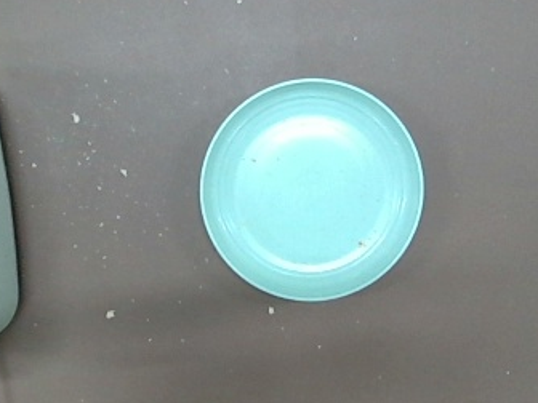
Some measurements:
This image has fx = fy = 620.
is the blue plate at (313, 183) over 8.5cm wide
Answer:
yes
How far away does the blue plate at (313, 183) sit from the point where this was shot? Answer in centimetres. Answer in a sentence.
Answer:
The camera is 56.8cm from the blue plate at (313, 183).
